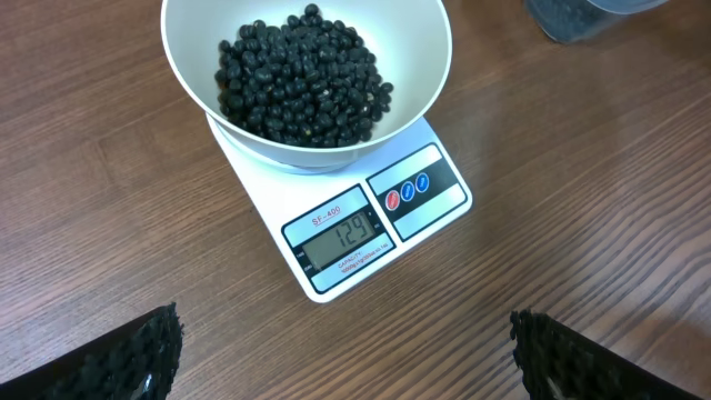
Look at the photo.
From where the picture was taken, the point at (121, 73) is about 29 cm away.
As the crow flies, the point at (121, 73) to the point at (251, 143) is 18 cm.
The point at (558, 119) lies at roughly 35 cm from the camera.
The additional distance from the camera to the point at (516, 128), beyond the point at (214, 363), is 9 cm.
